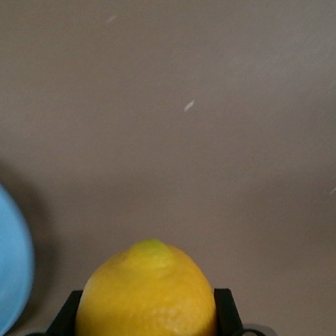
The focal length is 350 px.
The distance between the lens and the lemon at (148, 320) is 4.4 inches.
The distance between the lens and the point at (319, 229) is 12.8 inches.
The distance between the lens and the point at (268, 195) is 12.7 inches.
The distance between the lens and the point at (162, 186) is 12.6 inches.
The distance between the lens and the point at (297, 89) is 12.2 inches.
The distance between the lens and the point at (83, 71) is 12.1 inches.
